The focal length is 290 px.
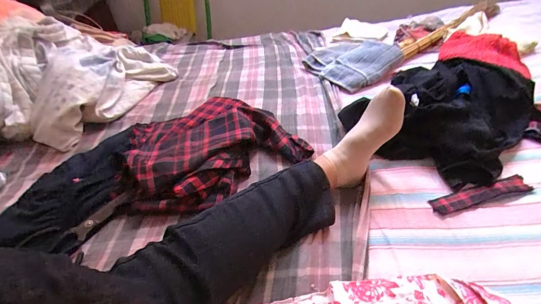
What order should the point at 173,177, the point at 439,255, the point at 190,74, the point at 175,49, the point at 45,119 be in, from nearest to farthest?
the point at 439,255 < the point at 173,177 < the point at 45,119 < the point at 190,74 < the point at 175,49

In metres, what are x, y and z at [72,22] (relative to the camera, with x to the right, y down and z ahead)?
(-0.649, -0.425, 0.969)

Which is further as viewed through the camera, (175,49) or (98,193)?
(175,49)

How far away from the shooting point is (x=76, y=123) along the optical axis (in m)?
0.69

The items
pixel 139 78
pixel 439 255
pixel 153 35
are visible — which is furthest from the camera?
pixel 153 35

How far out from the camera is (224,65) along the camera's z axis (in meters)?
0.95

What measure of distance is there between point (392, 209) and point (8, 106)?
2.843 ft

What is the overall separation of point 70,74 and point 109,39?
1.516ft

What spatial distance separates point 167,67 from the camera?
0.88 metres

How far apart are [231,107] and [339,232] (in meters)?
0.35

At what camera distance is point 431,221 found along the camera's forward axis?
19.36 inches

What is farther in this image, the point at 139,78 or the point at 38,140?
the point at 139,78

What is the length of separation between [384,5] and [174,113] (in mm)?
1162

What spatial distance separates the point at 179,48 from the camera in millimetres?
1056

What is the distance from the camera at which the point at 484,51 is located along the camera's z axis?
0.75 m

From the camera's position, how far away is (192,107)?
761mm

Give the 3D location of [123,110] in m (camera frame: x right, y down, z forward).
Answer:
(-0.382, -0.108, 0.766)

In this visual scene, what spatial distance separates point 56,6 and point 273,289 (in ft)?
4.28

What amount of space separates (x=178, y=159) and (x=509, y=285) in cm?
56.7

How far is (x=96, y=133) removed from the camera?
0.74m

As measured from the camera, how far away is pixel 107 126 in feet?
2.47

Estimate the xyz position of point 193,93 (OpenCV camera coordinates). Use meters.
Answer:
(-0.213, -0.162, 0.819)

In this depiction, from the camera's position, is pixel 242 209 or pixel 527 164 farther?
pixel 527 164
